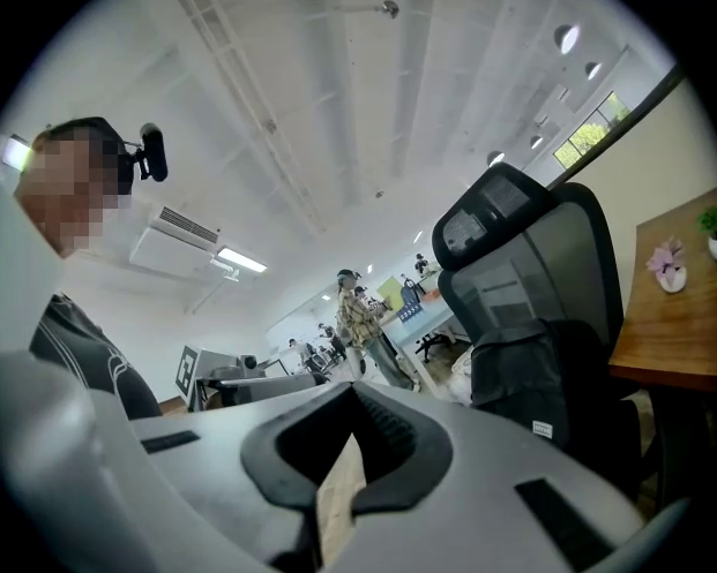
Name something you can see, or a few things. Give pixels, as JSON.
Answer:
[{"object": "bag", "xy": [523, 379]}]

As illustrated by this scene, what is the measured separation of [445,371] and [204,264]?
3.367 meters

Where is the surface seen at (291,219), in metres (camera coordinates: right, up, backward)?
(-1.313, 1.325, -3.191)

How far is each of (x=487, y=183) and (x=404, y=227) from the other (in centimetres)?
413.4

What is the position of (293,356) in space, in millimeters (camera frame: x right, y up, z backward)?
(-1644, -1789, -4083)

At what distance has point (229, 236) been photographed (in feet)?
8.274

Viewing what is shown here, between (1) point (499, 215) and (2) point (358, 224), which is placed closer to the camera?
(1) point (499, 215)

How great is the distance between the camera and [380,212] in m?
4.071

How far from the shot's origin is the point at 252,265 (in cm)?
275.8

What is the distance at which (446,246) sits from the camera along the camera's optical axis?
507mm

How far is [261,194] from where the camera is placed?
90.35 inches

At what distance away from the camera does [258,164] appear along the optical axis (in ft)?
6.097

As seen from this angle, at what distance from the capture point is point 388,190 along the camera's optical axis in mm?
3986

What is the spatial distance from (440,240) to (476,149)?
5378mm

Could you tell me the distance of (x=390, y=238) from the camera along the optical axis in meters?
4.226

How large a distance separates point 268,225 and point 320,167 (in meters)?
1.389

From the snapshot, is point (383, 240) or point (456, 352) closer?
point (456, 352)

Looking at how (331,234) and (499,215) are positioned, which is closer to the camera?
(499,215)
